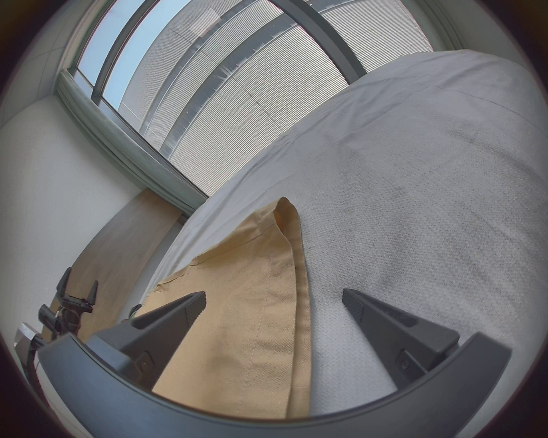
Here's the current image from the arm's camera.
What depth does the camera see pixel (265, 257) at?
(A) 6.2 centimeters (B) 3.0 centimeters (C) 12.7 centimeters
(C) 12.7 centimeters
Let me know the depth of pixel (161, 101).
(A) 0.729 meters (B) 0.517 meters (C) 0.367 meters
(A) 0.729 meters
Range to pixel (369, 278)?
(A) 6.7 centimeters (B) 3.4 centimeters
(A) 6.7 centimeters
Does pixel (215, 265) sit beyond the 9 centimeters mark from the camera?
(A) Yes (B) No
(A) Yes
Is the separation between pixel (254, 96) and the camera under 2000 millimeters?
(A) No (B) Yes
(B) Yes
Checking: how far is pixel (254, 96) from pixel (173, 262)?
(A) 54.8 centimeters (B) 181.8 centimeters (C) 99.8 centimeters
(C) 99.8 centimeters
